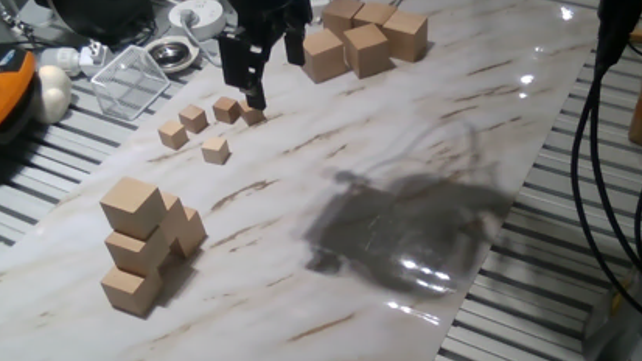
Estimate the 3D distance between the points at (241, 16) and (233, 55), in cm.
4.0
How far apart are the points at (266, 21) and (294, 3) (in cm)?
7.8
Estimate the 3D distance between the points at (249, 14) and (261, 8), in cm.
1.6
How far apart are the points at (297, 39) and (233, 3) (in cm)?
11.7
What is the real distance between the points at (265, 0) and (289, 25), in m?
0.077
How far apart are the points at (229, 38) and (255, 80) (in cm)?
6.0
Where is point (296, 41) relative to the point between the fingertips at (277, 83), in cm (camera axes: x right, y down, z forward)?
2.2, -4.9, -0.1
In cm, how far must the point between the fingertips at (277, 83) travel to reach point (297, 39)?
5.6
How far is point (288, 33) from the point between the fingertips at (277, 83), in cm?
5.9
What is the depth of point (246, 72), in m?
0.750
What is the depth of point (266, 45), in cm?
76.2
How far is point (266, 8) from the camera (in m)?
0.727
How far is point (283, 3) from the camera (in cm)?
73.4
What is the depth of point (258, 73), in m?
0.774
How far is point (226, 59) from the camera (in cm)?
74.4
